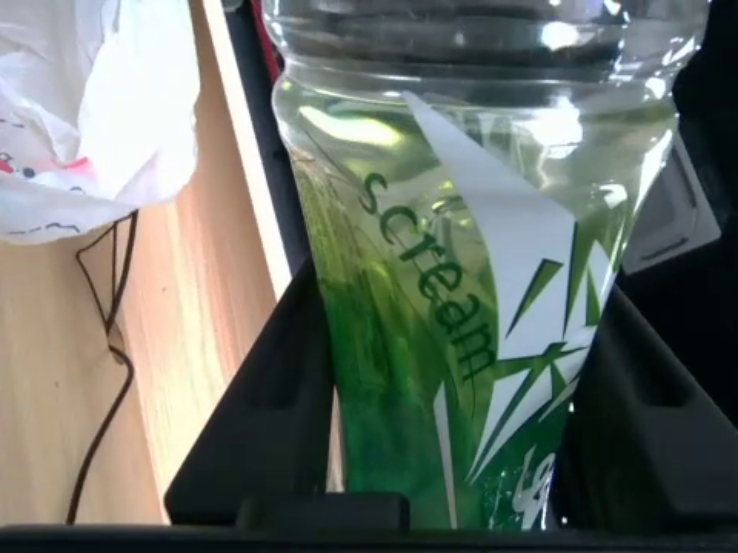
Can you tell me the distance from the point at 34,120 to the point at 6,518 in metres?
0.24

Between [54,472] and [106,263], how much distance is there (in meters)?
0.23

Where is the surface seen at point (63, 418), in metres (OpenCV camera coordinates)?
(-0.207, 0.097, 0.360)

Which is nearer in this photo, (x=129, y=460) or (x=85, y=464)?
(x=85, y=464)

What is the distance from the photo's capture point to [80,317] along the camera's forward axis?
42.9 centimetres

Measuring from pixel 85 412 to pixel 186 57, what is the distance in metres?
0.27

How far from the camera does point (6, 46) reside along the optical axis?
1.166 feet

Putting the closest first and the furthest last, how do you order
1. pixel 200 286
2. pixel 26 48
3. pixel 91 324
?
1. pixel 26 48
2. pixel 91 324
3. pixel 200 286

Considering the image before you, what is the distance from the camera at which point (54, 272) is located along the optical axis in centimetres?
40.5

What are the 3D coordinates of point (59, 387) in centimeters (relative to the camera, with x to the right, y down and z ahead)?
(-21.2, 7.7, 36.4)

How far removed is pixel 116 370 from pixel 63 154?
0.21 m

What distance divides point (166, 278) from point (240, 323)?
0.298 feet

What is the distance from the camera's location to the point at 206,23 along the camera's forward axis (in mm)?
582

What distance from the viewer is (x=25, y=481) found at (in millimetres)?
299

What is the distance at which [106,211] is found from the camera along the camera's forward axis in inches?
11.64

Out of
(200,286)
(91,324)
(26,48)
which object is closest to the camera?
(26,48)

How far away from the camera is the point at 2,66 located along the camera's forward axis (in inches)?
13.95

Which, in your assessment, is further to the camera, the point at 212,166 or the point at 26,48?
the point at 212,166

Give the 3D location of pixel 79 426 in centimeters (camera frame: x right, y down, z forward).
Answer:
(-20.7, 10.8, 37.9)

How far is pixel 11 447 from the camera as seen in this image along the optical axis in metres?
0.29

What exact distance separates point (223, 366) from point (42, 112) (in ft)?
0.93

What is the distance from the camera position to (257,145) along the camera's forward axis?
486 millimetres
